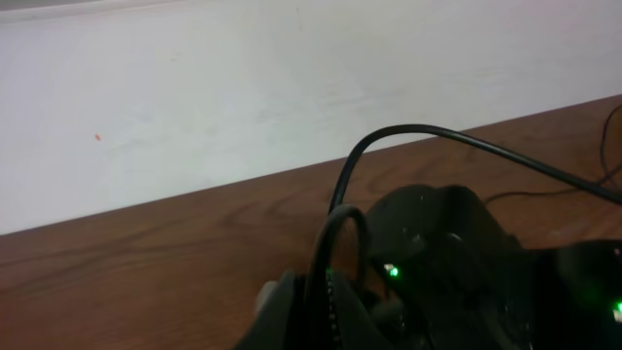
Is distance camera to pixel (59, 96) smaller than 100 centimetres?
Yep

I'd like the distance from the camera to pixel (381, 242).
Roughly 17.3 centimetres

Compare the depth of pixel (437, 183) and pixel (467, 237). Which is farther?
Pixel (437, 183)

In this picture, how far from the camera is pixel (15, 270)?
Roughly 54.2 centimetres

